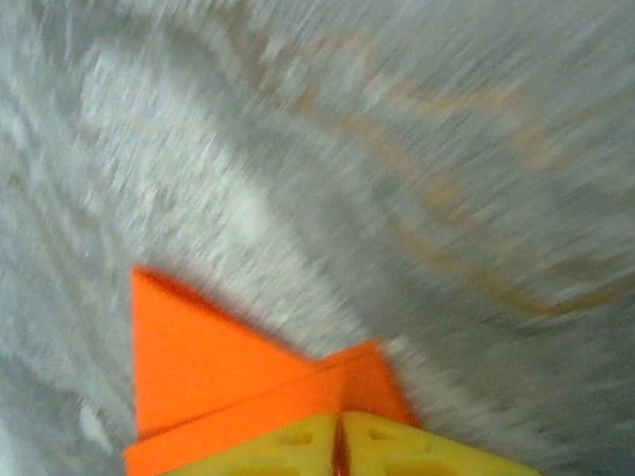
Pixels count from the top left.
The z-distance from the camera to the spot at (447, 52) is 6.5 centimetres.
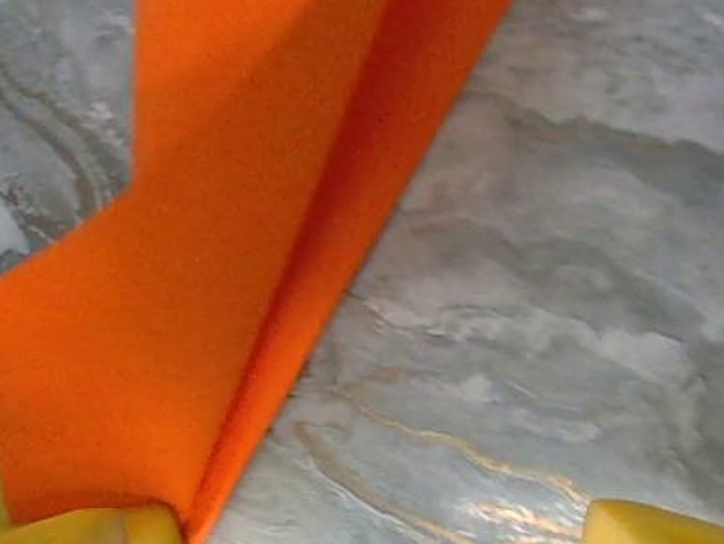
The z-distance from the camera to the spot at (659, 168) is 9.7 centimetres.
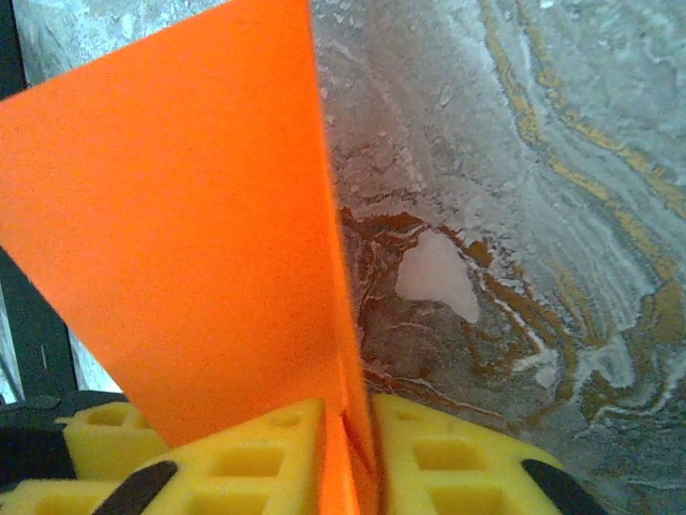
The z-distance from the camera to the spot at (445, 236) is 8.9 centimetres.
